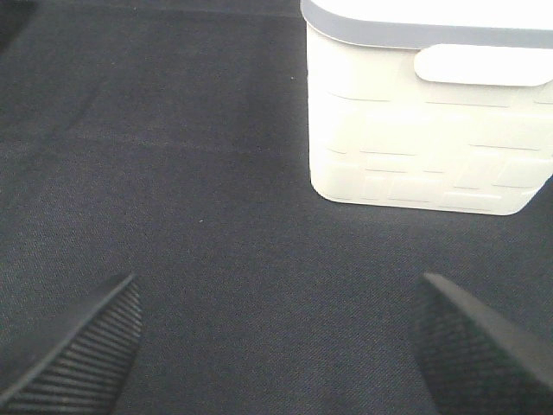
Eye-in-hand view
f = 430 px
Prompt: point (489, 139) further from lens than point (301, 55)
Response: no

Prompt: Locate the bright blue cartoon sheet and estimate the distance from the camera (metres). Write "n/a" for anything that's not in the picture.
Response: n/a

